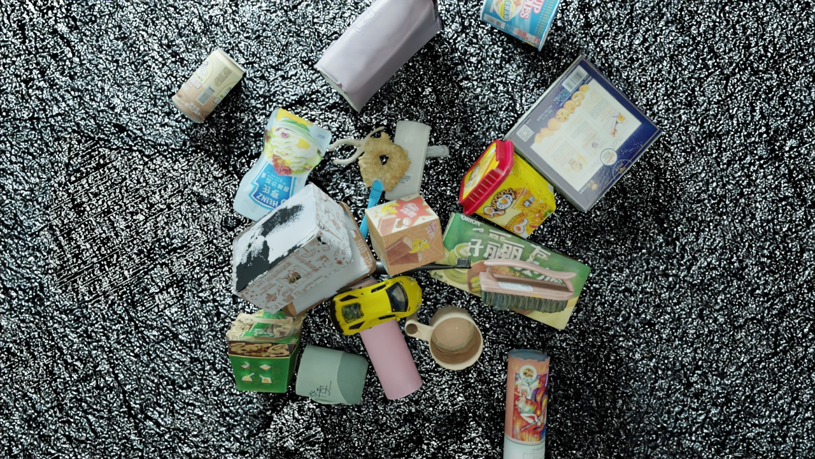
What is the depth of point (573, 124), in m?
0.93
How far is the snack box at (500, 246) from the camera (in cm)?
95.9
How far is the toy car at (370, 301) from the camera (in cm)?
91.7
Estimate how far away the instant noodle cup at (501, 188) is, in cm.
92.3
